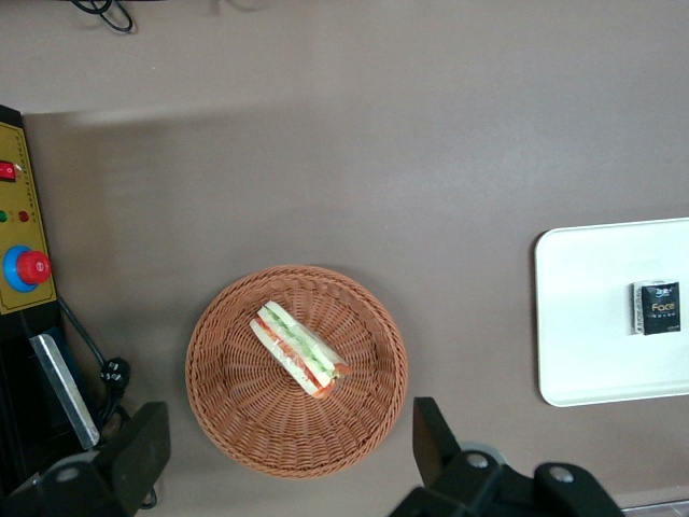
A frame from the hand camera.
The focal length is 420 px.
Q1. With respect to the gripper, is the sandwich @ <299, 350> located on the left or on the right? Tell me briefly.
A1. Should be left.

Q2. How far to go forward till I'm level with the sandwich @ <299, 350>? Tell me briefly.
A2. About 33.2 centimetres.

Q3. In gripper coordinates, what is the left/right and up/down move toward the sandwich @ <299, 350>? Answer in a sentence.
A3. Go 4.4 centimetres to the left and 10.9 centimetres down.

